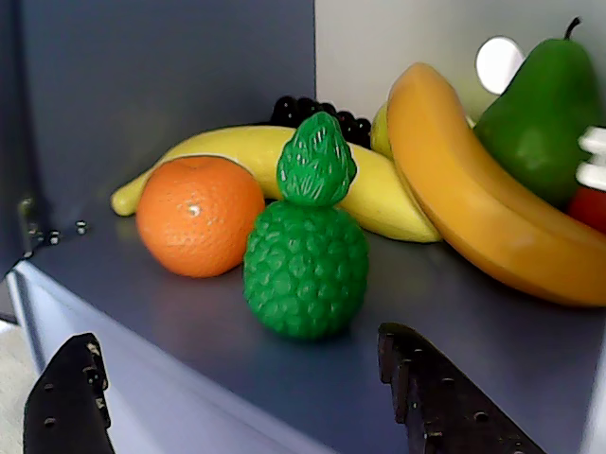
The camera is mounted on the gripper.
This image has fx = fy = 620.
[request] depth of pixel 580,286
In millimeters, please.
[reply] 227 mm
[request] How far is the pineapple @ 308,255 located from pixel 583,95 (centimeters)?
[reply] 16.6 cm
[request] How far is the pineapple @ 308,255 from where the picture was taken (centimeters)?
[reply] 19.7 cm
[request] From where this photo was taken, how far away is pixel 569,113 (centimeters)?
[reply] 27.7 cm
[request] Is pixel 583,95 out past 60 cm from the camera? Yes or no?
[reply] no
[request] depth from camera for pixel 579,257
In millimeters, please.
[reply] 224 mm
